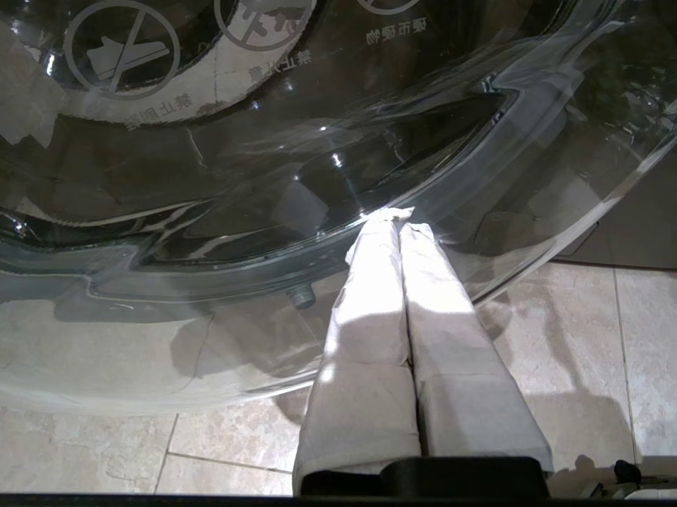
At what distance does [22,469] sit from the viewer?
2.234ft

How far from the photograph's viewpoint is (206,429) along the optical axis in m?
0.686

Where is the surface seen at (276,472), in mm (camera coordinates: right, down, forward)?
(-89, 315, 656)

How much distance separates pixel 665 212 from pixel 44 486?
0.958 m

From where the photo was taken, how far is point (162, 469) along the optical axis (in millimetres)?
667

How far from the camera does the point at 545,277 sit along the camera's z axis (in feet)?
2.510

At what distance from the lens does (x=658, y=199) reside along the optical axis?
22.88 inches

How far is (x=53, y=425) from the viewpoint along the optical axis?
0.702 m

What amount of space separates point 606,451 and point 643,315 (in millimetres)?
230

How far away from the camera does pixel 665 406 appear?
0.658m

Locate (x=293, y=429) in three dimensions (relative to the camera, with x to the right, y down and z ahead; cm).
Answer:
(-6.8, 26.5, 68.6)

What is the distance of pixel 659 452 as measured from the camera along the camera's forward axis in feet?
2.069

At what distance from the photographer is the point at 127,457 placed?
2.223 feet

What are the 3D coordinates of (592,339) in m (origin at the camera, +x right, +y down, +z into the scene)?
(0.403, 0.137, 0.711)

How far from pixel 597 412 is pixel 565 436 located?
62 millimetres

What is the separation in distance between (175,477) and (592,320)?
0.683 meters

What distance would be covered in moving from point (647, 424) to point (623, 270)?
25.0cm
